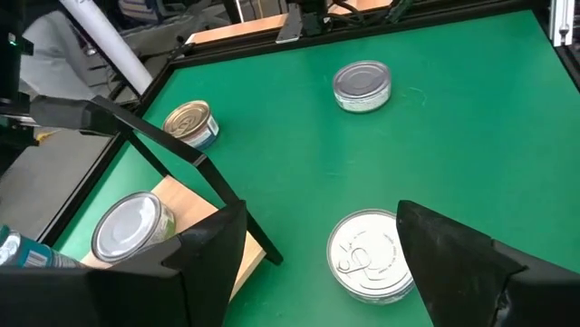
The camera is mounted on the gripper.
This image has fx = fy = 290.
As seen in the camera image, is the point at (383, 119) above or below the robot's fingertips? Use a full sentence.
The point at (383, 119) appears above the robot's fingertips in the camera image.

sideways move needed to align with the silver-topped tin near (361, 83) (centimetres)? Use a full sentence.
Relative to the jaws, the side-to-side position of the silver-topped tin near (361, 83) is 8.9 centimetres to the right.

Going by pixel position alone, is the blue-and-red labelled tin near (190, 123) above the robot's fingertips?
Yes.

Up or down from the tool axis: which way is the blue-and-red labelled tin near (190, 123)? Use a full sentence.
For pointing at the blue-and-red labelled tin near (190, 123), the required vertical shift in gripper coordinates is down.

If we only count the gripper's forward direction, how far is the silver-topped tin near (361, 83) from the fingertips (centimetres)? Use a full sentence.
Counting only the direction the gripper points, the silver-topped tin near (361, 83) is ahead of the jaw tips by 34.7 centimetres.

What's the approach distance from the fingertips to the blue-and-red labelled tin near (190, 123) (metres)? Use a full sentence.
To be level with the blue-and-red labelled tin near (190, 123), the gripper must still advance 0.368 metres.

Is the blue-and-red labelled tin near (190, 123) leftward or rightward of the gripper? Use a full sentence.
The lateral correction needed for the blue-and-red labelled tin near (190, 123) is to the left.

